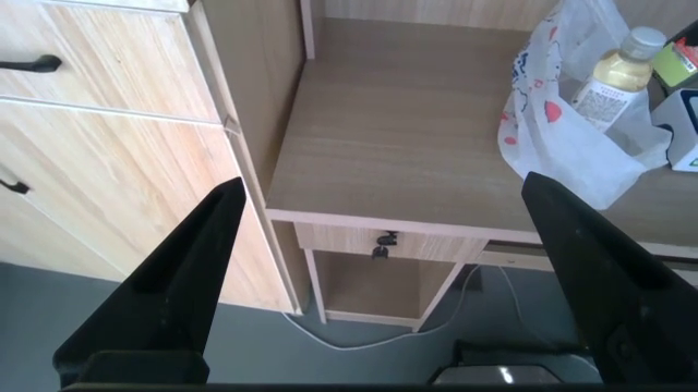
viewer distance to the spot at <589, 187>:
43.2 centimeters
Euclidean the spot at <116, 56>–the bag at <545, 120>:
48.1 centimeters
depth reading for the bag at <545, 120>:
45.2 centimeters
viewer distance to the spot at <399, 65>:
63.6 centimeters
direct distance the spot at <297, 169>–the spot at <589, 187>:
36.7 centimeters
the spot at <301, 204> distance from lens:
47.1 centimeters
